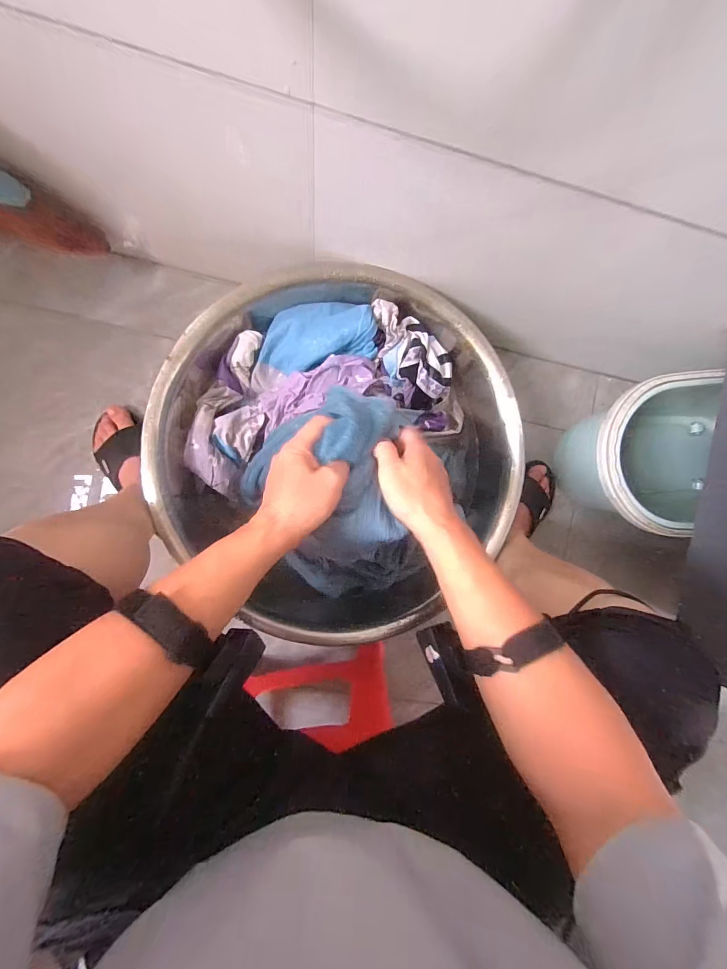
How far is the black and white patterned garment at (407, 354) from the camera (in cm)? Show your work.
Opposite edges: (374, 300), (441, 402)
Actual size ≈ 20.3 cm
Size in the image = √((441 - 374)² + (402 - 300)²) = 122 px
Focal length ≈ 380 px
Distance from the camera = focal length × actual size / size in the image = 380 × 20.3 / 122 = 63.2 cm
